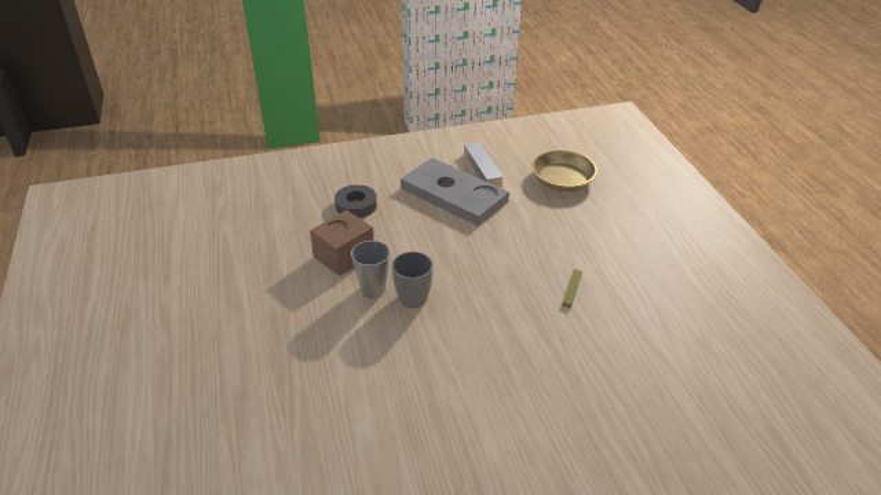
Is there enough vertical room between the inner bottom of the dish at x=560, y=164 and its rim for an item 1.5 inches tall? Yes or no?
No.

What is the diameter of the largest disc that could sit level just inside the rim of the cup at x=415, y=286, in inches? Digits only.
2.0

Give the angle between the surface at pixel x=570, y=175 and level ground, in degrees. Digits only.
0

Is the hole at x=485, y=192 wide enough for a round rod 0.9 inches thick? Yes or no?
Yes.

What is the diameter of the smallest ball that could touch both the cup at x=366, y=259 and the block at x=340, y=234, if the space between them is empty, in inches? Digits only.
1.3

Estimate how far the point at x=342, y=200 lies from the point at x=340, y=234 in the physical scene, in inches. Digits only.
5.3

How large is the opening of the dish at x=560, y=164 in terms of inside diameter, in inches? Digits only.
4.1

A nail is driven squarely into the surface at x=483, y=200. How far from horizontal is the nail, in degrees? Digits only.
83

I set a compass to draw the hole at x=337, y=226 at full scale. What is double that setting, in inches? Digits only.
1.2

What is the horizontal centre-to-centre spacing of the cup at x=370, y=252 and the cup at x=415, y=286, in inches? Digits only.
2.4

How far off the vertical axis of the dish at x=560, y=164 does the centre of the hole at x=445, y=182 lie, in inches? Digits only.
8.2

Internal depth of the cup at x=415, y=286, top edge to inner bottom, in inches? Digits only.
2.3

